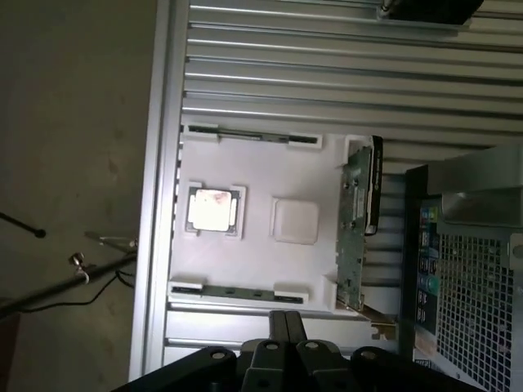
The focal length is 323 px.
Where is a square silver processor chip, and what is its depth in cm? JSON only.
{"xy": [213, 210], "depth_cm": 33.8}
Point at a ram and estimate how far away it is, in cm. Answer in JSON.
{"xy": [236, 292], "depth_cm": 33.7}
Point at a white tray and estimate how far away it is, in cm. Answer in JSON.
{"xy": [252, 261], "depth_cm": 35.0}
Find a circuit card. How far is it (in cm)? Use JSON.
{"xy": [356, 220], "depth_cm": 29.4}
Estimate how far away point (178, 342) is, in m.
0.355
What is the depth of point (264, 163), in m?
0.354
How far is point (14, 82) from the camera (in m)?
1.240
